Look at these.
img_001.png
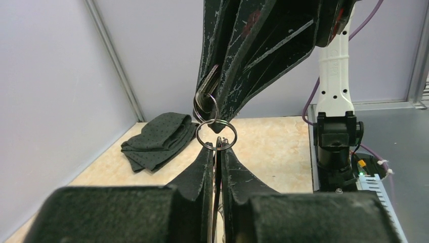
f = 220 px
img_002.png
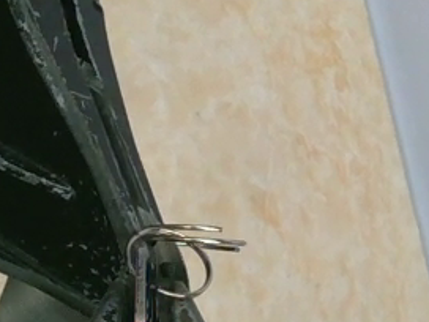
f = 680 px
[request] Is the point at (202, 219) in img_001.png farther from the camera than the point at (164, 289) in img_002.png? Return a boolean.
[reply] False
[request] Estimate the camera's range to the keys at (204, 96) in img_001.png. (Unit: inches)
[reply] 4.5
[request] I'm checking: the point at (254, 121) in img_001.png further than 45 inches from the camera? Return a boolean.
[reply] False
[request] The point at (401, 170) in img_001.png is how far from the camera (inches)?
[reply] 17.9
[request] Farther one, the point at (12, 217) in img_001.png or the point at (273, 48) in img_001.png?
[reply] point at (12, 217) in img_001.png
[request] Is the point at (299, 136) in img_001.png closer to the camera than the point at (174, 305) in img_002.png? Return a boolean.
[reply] False
